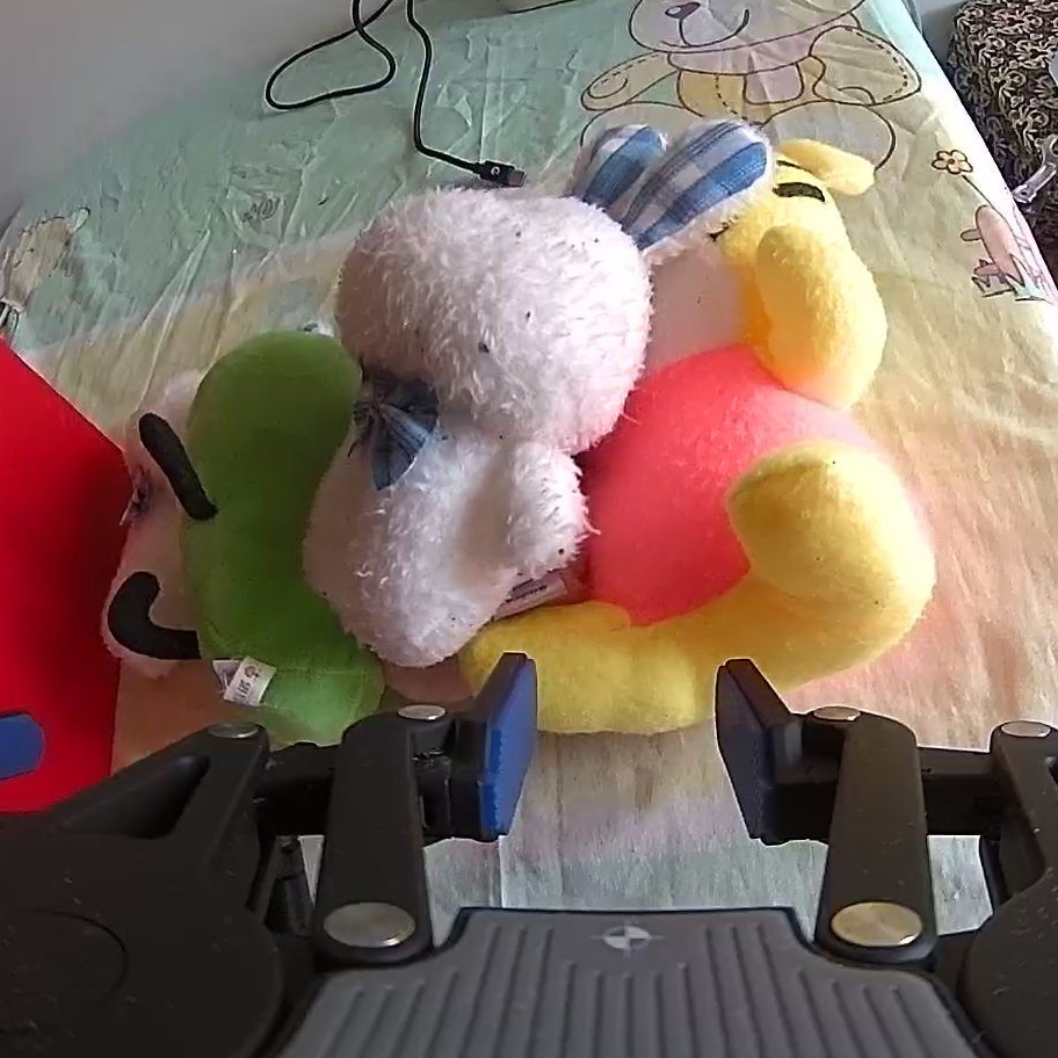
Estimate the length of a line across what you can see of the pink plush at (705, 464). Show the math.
Physical size: about 6.8 cm
Opposite edges: (588, 578), (785, 388)
Apparent size = sqrt((785 - 588)^2 + (578 - 388)^2) = 274 px
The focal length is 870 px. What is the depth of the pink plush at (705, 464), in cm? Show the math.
Distance from the camera = focal length * physical size / apparent size = 870 * 6.8 / 274 = 21.6 cm
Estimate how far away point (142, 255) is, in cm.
51.1
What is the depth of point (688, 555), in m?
0.204
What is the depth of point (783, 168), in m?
0.236
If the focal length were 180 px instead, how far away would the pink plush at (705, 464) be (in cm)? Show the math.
Distance from the camera = focal length * physical size / apparent size = 180 * 6.8 / 274 = 4.5 cm
